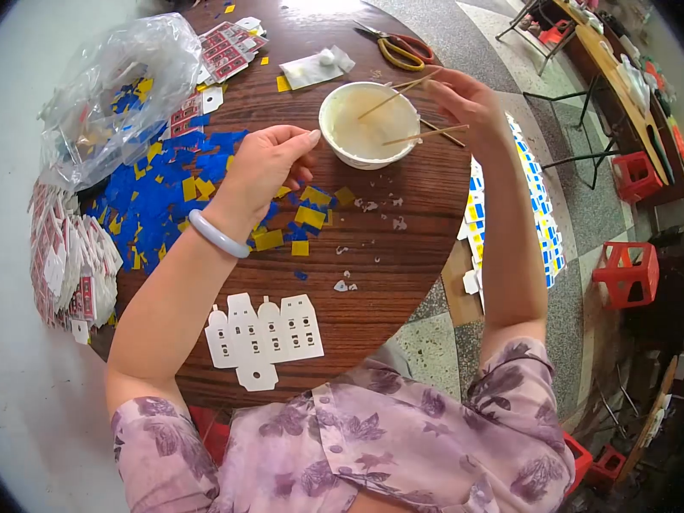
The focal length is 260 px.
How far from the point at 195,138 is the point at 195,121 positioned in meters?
0.038

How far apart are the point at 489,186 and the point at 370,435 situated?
314 mm

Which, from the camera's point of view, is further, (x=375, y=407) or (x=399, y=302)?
(x=399, y=302)

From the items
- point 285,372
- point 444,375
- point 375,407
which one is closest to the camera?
point 375,407

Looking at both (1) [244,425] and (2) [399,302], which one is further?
(2) [399,302]

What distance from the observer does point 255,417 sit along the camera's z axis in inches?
10.16

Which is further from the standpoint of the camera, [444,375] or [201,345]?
[444,375]

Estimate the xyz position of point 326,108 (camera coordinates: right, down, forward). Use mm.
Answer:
(-17, -176, 276)

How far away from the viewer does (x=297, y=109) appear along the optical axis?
34.4 centimetres

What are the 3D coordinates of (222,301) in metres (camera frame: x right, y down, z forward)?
(-0.155, 0.059, 0.316)

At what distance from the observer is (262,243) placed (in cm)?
32.2

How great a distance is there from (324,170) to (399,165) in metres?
0.104

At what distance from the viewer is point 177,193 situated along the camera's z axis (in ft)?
1.056

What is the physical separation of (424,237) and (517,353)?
0.189 m

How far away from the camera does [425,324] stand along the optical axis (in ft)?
3.372

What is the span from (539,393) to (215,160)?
0.492 m

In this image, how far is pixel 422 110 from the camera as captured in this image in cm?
33.3

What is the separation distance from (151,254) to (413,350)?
995 millimetres

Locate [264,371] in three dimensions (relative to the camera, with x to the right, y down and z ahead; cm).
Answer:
(-9.9, 15.0, 30.9)

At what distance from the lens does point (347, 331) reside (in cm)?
31.8

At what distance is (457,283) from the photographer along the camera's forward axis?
1.922 feet

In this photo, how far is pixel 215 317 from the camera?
312mm

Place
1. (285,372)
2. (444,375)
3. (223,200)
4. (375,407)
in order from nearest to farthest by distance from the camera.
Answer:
(223,200) < (375,407) < (285,372) < (444,375)
